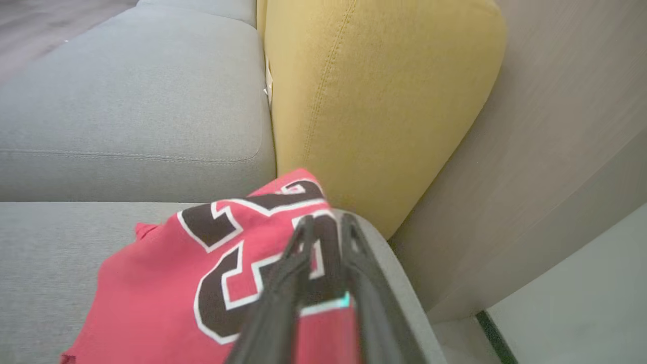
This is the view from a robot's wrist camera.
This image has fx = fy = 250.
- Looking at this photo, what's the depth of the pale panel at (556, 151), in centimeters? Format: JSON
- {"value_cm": 31.4}
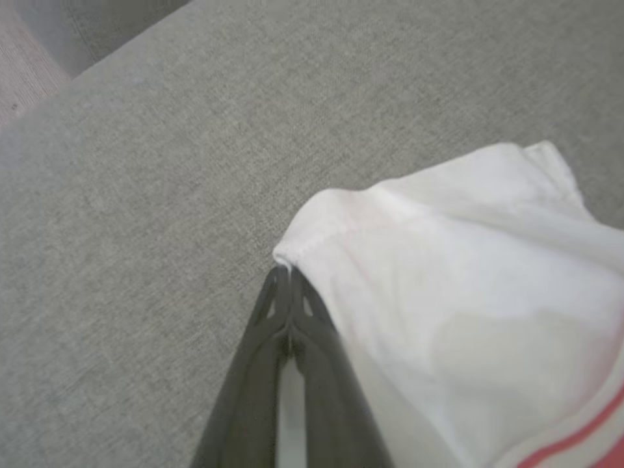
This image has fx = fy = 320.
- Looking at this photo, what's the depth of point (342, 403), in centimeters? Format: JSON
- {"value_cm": 6.0}
